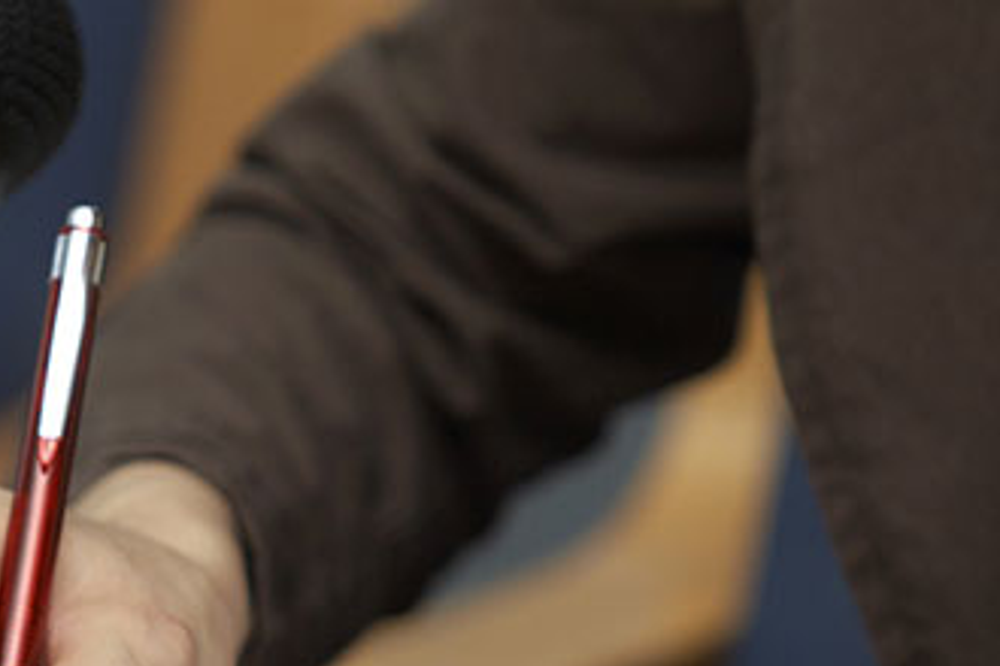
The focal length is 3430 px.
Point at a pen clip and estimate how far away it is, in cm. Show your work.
Location: (71, 319)
Edge pixels: (50, 440), (89, 207)
Span in the image = sqrt((89 - 50)**2 + (440 - 207)**2) = 236 px
True span ~ 4.3 cm
Depth = focal length * true span / span in the image = 3430 * 4.3 / 236 = 62.5 cm
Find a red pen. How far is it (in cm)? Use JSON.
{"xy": [34, 528], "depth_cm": 61.5}
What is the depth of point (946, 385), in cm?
74.0
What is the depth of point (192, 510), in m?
0.74
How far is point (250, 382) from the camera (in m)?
0.81
